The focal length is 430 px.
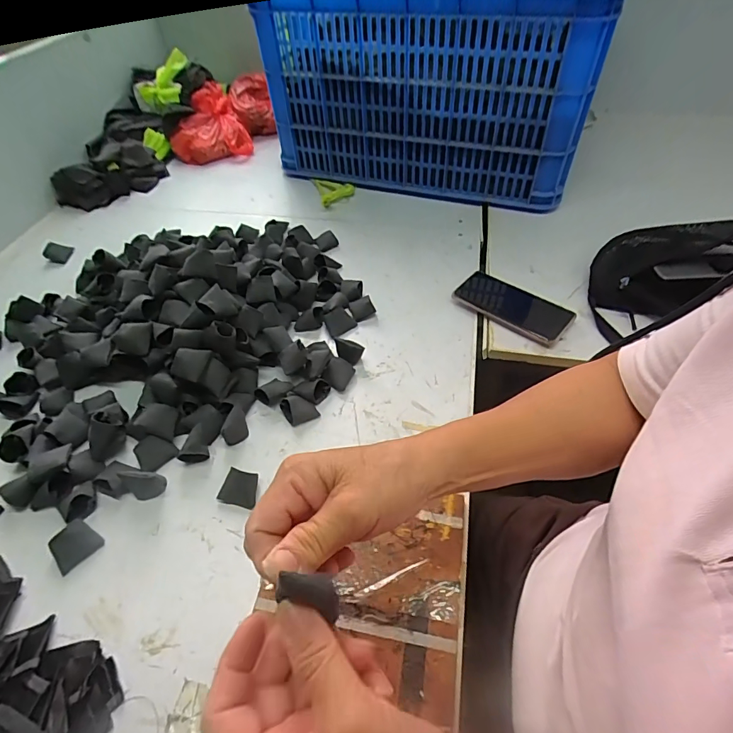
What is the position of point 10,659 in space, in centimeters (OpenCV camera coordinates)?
(-29.8, 24.5, 35.8)

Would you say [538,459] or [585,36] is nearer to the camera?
[538,459]

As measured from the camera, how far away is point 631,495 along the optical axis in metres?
0.25

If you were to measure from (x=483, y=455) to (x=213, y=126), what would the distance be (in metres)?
1.02

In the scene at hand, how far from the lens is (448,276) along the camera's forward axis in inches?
27.15

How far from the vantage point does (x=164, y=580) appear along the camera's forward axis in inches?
16.22

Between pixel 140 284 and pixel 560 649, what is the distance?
60.2 centimetres

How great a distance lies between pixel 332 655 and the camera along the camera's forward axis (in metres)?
0.17

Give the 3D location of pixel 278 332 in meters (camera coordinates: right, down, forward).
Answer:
(-0.117, -0.045, 0.567)

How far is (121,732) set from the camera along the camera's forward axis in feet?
1.11

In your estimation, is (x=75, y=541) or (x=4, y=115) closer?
(x=75, y=541)

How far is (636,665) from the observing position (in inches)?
8.21

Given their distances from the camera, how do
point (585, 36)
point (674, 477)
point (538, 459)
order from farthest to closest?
point (585, 36)
point (538, 459)
point (674, 477)

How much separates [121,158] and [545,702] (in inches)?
42.87

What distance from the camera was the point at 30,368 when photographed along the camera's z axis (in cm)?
56.9

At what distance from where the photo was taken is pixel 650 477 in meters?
0.24

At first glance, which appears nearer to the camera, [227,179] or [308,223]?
[308,223]

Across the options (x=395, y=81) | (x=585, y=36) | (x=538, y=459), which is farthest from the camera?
(x=395, y=81)

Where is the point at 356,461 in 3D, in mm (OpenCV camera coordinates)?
(-5, 51, 230)

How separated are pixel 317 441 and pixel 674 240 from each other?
2.014 ft

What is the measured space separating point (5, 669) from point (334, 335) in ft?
1.54

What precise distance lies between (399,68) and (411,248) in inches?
11.56

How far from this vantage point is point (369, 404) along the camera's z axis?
1.764 ft
